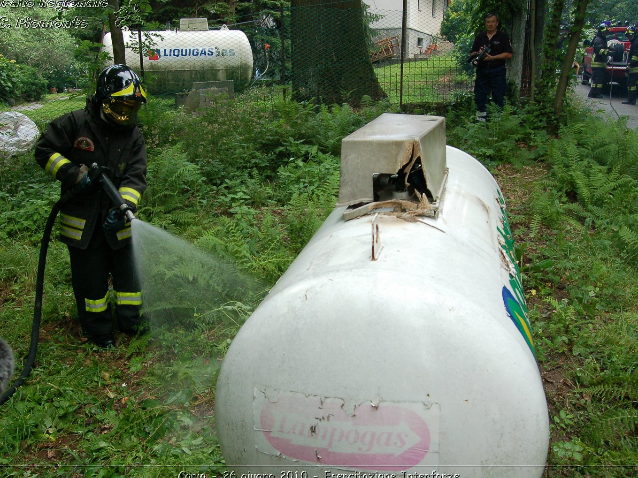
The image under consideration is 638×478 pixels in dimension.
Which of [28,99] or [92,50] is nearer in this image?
[92,50]

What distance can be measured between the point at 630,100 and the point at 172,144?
780 cm

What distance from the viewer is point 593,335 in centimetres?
397

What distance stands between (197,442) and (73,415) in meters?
1.03

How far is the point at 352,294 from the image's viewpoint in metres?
2.11

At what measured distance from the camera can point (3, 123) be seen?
9.28 m

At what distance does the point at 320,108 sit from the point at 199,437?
7340 millimetres

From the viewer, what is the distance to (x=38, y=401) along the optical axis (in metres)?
3.79

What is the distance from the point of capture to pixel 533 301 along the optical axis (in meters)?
4.55

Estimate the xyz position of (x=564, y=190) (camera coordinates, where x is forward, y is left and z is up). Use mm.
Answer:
(6533, -2969, 592)

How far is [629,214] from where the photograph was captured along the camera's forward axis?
19.0 ft

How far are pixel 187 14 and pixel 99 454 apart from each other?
17.5 m

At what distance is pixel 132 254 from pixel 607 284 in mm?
3959

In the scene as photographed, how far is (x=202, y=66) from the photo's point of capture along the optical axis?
1438 centimetres

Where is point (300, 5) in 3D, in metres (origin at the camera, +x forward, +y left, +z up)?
(10.58, 0.37, 4.59)

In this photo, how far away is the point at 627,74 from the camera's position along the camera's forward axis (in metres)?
9.23

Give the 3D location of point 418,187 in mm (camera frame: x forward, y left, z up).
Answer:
(2966, -547, 282)

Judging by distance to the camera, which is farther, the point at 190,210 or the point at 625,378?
the point at 190,210

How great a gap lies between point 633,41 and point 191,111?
7546 millimetres

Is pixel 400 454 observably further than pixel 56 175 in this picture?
No

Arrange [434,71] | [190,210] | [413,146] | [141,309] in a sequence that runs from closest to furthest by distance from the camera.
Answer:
1. [413,146]
2. [141,309]
3. [190,210]
4. [434,71]

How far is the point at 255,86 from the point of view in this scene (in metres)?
11.0

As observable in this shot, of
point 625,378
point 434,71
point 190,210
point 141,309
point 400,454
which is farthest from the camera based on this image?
point 434,71
